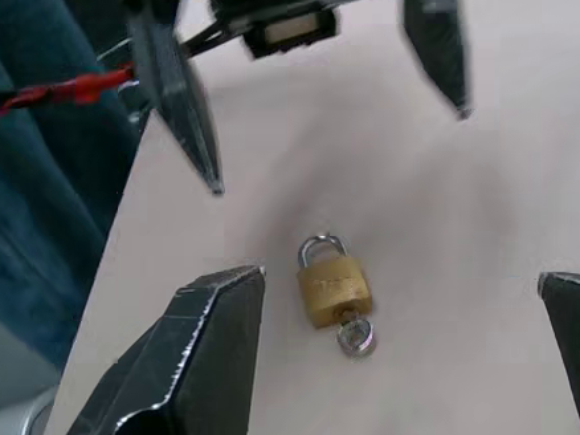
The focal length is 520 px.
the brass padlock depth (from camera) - 201 millimeters
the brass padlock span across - 25 millimeters
